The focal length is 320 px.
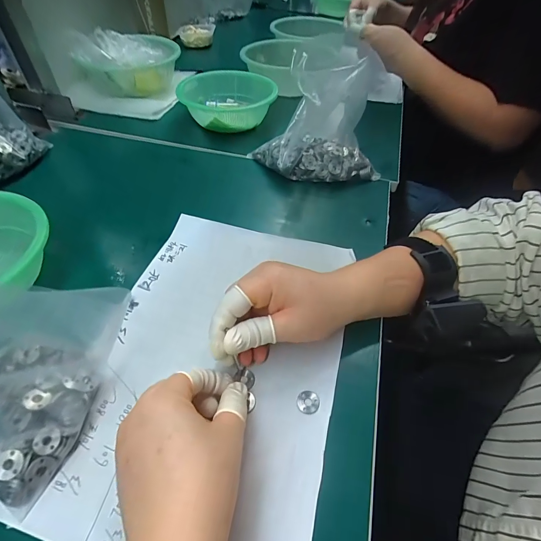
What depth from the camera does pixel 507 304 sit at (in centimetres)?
31.7

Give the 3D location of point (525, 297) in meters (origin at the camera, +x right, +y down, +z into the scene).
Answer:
(0.237, 0.025, 0.299)

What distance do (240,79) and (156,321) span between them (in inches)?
19.36

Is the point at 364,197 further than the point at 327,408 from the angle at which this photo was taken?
Yes

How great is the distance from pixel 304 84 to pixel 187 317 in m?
0.29

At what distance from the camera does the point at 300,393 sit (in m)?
0.26

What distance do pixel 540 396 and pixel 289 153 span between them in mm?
371

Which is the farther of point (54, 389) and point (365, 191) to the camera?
point (365, 191)

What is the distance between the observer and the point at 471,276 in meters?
0.29

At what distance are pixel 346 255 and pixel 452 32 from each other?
0.50m

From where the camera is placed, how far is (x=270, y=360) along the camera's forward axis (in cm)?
27.2

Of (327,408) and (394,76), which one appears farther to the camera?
(394,76)

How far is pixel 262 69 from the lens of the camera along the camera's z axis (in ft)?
1.89

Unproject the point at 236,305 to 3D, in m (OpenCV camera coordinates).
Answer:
(-0.025, 0.025, 0.232)

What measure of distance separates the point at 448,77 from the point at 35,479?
77.3 centimetres

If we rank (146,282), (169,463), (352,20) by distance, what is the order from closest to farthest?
(169,463) → (146,282) → (352,20)

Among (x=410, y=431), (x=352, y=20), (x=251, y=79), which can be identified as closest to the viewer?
(x=410, y=431)

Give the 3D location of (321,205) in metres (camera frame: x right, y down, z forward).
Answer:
(0.067, -0.085, 0.423)

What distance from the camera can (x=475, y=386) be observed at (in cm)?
44.4

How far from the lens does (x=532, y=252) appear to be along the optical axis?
285mm

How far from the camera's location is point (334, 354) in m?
0.27

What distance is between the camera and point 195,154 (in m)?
0.50

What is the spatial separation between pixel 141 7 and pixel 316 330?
0.77 metres
